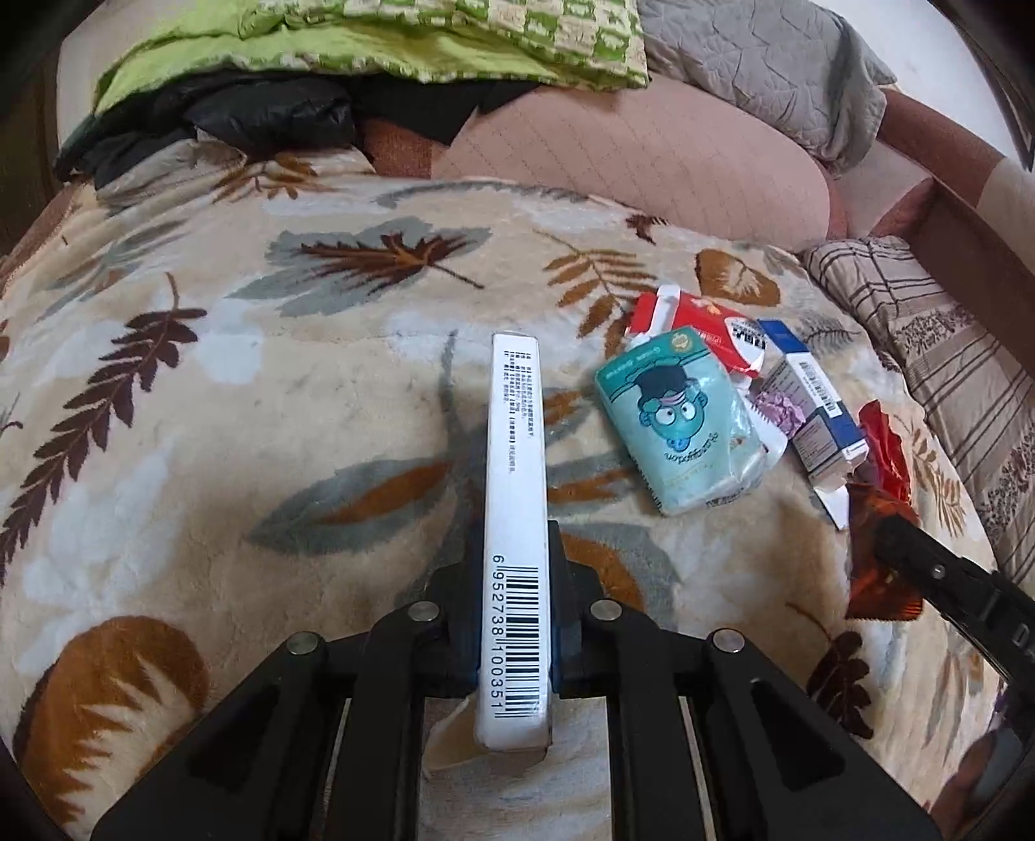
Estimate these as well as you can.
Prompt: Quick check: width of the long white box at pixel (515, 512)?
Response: Close to 0.5 inches.

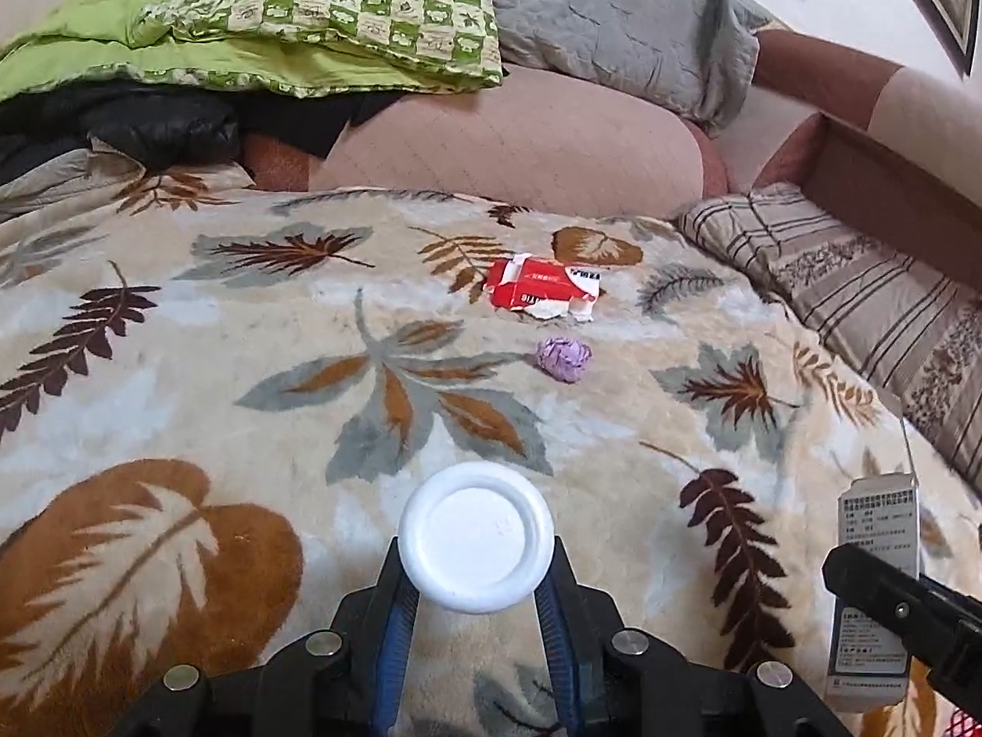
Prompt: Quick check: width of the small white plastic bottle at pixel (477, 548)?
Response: Close to 1.3 inches.

